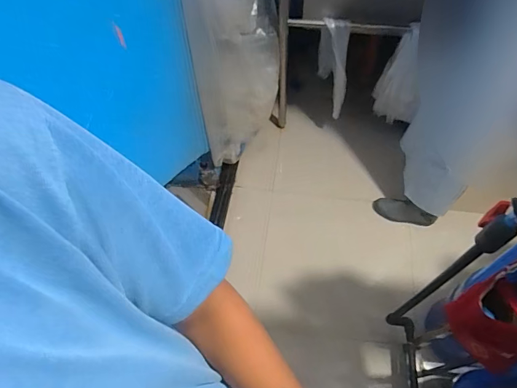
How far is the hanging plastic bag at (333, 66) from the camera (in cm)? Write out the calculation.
Edge pixels: (340, 20), (333, 119)
Real size ≈ 37.2 cm
Size in pixels = √((340 - 333)² + (119 - 20)²) = 99 px
Focal length ≈ 370 px
Depth = focal length · real size / size in pixels = 370 · 37.2 / 99 = 139.0 cm
